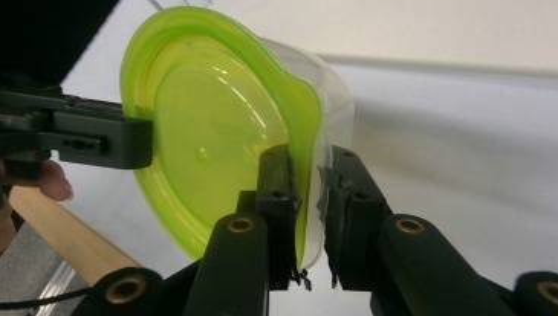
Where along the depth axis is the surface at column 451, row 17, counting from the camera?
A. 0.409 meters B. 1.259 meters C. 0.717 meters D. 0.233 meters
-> D
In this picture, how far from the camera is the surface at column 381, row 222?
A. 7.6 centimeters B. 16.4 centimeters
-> A
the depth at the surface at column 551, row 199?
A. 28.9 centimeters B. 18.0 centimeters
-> B
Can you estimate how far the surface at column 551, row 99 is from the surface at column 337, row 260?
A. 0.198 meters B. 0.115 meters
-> A
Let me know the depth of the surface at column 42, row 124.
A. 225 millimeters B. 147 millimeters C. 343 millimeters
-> B
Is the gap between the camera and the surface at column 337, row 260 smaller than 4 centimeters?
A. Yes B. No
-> B
